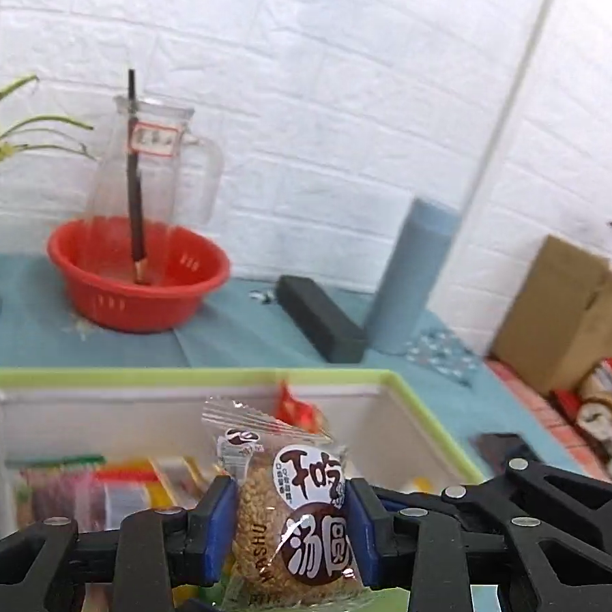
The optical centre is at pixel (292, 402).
1. Could you estimate the x, y, z coordinates of the red packet relative to the camera? I'd like them in mm, and the axes are x right, y down, z forward.
[0, 21, 300]
2. Determine the 3D coordinates of the grey-blue cylinder in the camera frame, defined as x right, y down, z forward, and express them in mm.
[130, -106, 562]
